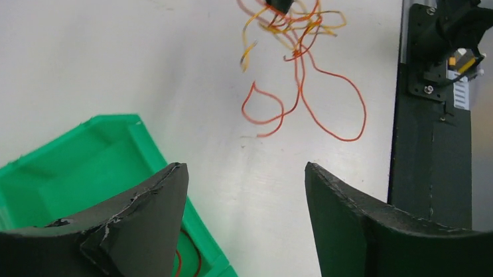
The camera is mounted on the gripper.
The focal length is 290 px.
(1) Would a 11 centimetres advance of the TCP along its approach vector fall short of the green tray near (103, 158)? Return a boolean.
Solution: true
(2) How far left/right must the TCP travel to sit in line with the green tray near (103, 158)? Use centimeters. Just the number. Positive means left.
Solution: 20.9
